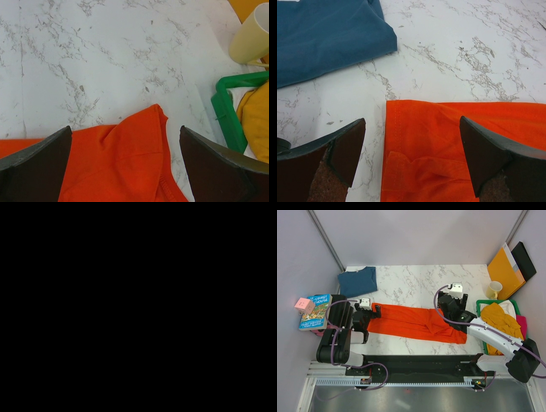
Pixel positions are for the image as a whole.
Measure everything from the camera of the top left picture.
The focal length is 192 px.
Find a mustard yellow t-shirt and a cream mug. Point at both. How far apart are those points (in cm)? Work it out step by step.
Mustard yellow t-shirt: at (265, 120), depth: about 33.3 cm
Cream mug: at (260, 34), depth: about 33.6 cm
Difference across the image: about 15.3 cm
Depth difference = 33.6 - 33.3 = 0.3 cm
Distance = sqrt(difference across the image^2 + depth difference^2) = sqrt(15.3^2 + 0.3^2) = 15.3 cm
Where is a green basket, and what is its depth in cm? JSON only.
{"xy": [226, 103], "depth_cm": 31.9}
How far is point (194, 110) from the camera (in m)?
0.376
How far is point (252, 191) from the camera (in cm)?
6.4
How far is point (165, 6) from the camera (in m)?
0.470
